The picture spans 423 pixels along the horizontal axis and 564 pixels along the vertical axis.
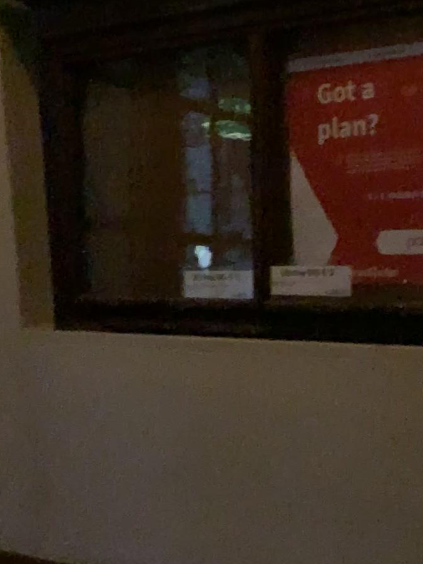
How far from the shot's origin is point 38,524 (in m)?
3.31

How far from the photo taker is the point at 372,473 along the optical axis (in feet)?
8.30

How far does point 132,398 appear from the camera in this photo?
3.01 m

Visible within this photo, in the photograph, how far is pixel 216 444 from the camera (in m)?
2.83

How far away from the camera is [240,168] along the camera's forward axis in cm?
283
